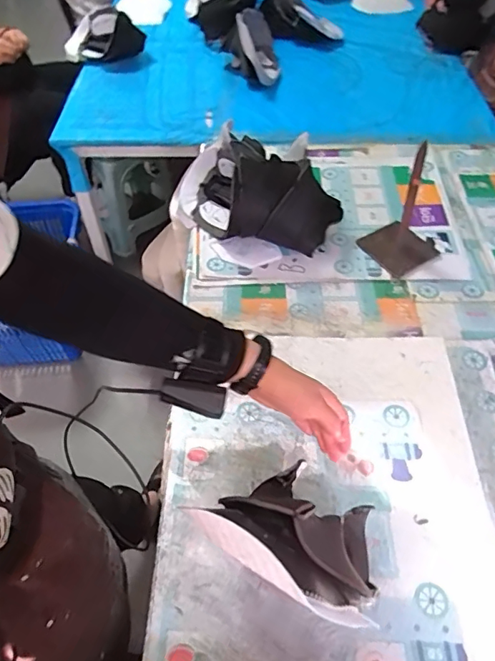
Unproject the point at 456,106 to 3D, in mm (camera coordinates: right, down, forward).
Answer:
(545, -587, 1325)

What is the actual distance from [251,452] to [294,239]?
45.5 cm

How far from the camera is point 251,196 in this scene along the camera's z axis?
99.4cm

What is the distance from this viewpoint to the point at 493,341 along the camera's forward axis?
873 millimetres

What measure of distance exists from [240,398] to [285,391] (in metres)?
0.278

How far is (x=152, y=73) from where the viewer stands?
1543mm

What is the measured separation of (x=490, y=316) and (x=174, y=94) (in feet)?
3.522

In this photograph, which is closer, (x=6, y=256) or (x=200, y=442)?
(x=6, y=256)

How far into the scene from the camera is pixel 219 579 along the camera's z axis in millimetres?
637

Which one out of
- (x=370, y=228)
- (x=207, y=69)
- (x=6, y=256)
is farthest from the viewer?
(x=207, y=69)

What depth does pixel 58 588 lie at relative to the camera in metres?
0.427

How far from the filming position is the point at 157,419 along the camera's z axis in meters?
1.517

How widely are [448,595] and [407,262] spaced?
592mm

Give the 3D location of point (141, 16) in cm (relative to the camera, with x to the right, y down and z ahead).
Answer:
(-39.1, -115.0, 178.4)

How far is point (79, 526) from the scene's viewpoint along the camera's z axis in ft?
1.611

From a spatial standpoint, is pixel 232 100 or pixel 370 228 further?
pixel 232 100

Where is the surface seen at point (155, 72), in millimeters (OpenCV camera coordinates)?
(-294, -817, 1547)

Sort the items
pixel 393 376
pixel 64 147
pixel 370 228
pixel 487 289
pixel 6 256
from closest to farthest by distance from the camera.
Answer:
pixel 6 256 < pixel 393 376 < pixel 487 289 < pixel 370 228 < pixel 64 147

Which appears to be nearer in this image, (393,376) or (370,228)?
(393,376)

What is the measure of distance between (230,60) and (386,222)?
823mm

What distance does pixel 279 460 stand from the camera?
0.739 metres

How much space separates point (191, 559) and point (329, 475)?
22.8cm

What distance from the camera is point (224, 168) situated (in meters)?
1.063
